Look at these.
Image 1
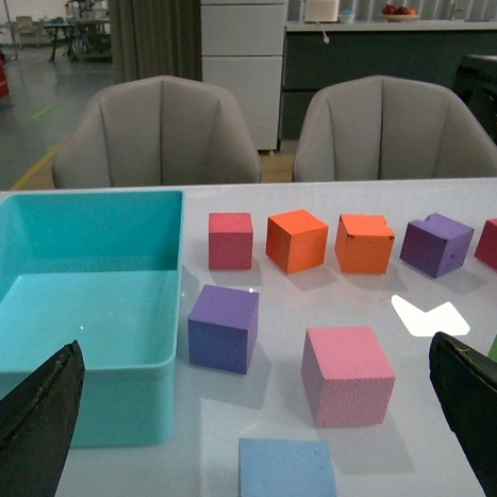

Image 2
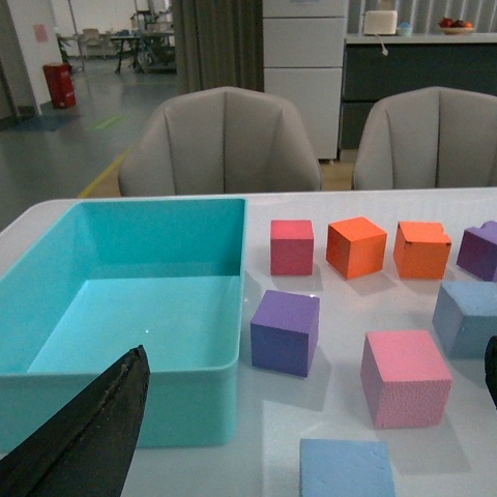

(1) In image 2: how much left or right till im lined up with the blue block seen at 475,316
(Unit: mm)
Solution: 199 millimeters to the right
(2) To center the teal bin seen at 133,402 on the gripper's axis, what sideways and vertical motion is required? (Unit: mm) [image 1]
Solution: 63 millimeters to the left; 191 millimeters down
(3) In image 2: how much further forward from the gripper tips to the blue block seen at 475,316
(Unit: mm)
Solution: ~249 millimeters
